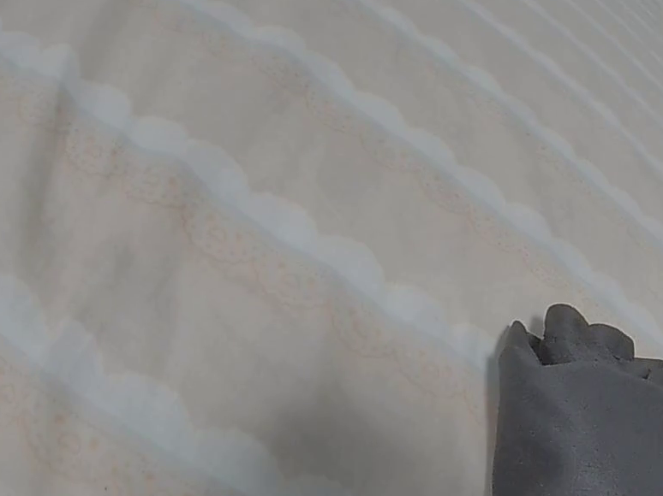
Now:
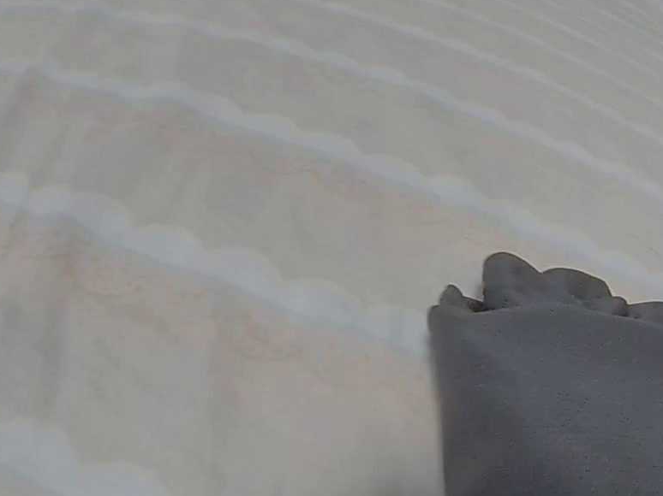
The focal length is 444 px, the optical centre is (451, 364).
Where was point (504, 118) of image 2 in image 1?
[575, 154]
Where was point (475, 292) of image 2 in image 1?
[537, 332]
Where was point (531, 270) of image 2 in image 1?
[584, 324]
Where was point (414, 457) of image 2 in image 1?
[474, 461]
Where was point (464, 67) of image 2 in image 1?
[548, 88]
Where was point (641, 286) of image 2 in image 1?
[653, 345]
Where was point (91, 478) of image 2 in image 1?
[206, 443]
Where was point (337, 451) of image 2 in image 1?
[419, 448]
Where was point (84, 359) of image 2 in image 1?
[199, 323]
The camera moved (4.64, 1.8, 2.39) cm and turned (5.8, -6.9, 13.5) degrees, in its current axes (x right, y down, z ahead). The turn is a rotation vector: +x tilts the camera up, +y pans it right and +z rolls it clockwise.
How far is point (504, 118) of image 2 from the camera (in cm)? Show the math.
In image 1: (575, 154)
Lens distortion: too large to triangulate
Depth ≈ 22.8 cm
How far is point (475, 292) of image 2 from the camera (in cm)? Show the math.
In image 1: (537, 332)
Lens distortion: small
With the camera's turn undone = (537, 332) rotated by (-5.8, 6.9, -13.5) degrees = (588, 350)
Parallax in x = 588 - 475 = 113 px
Pixels from centre = 588 - 451 = 137 px
Depth = (focal length × move right - pixels from centre × move ahead) / parallax = (444 × 4.64 - 137 × 2.39) / 113 = (2060.16 - 327.43) / 113 = 1732.73 / 113 = 15.3 cm
